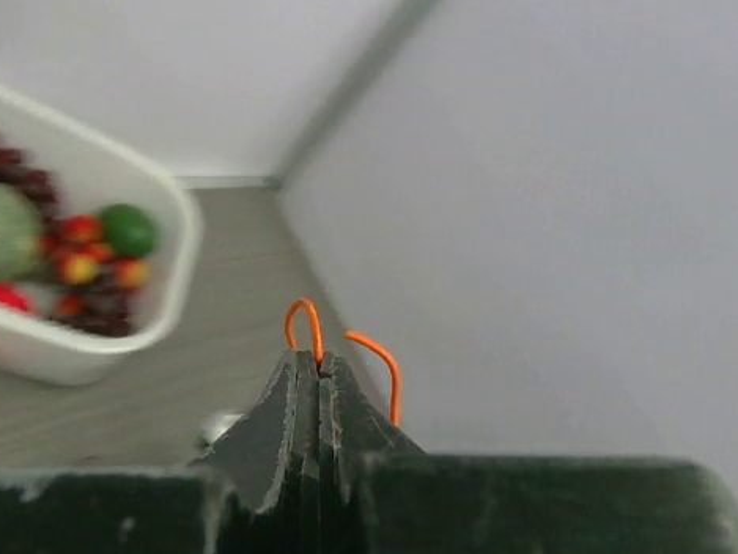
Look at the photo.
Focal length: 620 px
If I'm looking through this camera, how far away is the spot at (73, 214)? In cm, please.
about 77.6 cm
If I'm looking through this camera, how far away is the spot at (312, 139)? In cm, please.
about 107.8 cm
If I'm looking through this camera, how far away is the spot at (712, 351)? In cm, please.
about 72.0 cm
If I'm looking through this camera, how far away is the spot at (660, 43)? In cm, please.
about 72.3 cm
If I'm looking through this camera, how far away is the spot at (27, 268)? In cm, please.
about 65.7 cm
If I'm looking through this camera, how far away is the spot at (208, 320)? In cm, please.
about 86.6 cm
